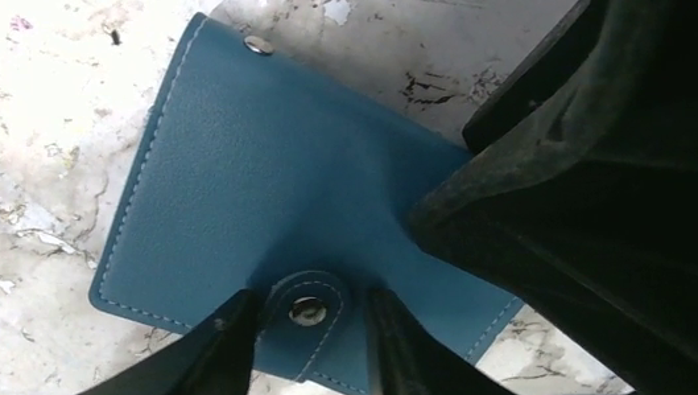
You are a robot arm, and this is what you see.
the spot at x=669, y=15 distance to camera:
4.2 centimetres.
the spot at x=234, y=168 distance to camera:
13.4 centimetres.
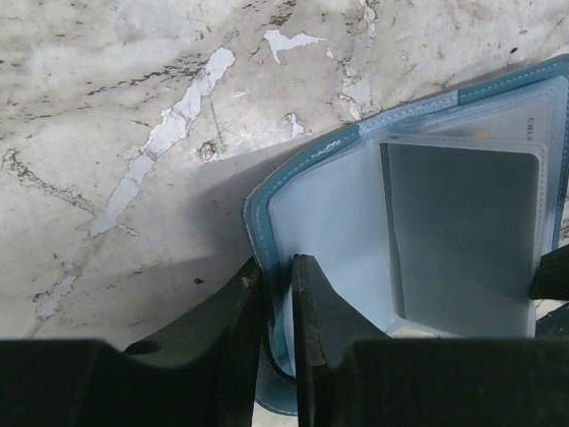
the spot at x=133, y=133 distance to camera:
11.9 centimetres.
the spot at x=534, y=255 distance to camera:
14.3 centimetres.
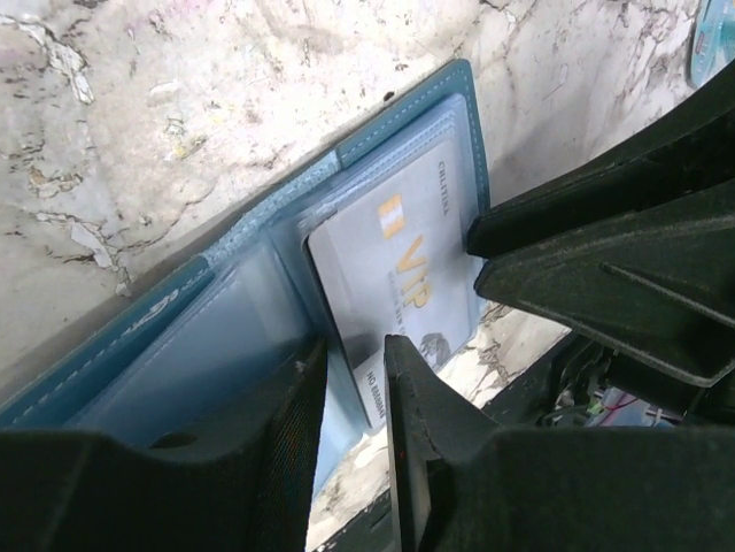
the spot at x=436, y=283 distance to camera:
16.5 centimetres.
the spot at x=445, y=491 distance to camera:
4.7 centimetres.
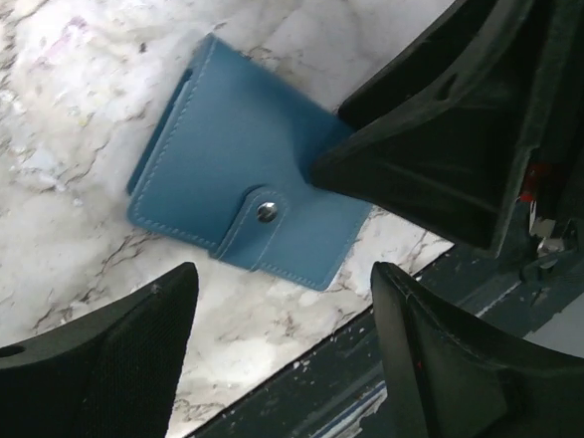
the spot at x=514, y=193 distance to camera:
13.3 centimetres.
the spot at x=132, y=136 distance to camera:
17.6 centimetres.
